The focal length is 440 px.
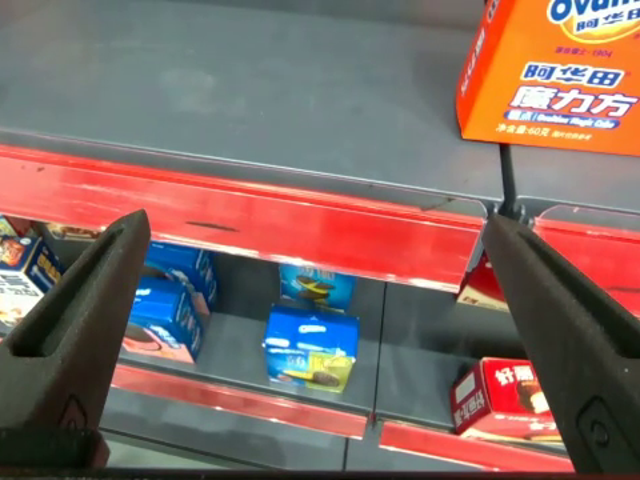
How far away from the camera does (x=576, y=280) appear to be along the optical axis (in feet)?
0.32

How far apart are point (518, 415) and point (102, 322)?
1.517ft

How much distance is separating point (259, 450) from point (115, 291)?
756 mm

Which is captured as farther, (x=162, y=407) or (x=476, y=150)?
(x=162, y=407)

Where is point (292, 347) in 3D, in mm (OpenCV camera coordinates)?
(-30, 115, 465)

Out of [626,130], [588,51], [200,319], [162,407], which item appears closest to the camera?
[588,51]

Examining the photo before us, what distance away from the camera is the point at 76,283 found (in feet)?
0.29

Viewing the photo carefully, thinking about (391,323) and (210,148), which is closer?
(210,148)

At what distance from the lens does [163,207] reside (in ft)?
0.71

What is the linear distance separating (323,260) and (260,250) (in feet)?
0.11

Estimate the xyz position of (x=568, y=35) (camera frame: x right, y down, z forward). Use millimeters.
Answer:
(95, -78, 172)

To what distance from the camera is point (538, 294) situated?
101 mm

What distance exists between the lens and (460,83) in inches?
8.81

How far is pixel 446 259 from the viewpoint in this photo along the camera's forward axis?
0.21 metres

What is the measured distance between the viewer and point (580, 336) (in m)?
0.09

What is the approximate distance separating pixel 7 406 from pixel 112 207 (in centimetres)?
17.5

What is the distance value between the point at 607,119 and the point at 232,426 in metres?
0.75

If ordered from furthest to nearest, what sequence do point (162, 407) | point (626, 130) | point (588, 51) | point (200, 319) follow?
point (162, 407), point (200, 319), point (626, 130), point (588, 51)

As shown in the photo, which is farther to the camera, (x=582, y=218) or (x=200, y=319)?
(x=200, y=319)

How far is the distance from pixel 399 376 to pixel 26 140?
0.49 m

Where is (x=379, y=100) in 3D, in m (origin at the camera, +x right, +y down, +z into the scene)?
(0.031, -0.075, 0.236)

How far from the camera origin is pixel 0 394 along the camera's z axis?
0.06 metres

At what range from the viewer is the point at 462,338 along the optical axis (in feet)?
1.98
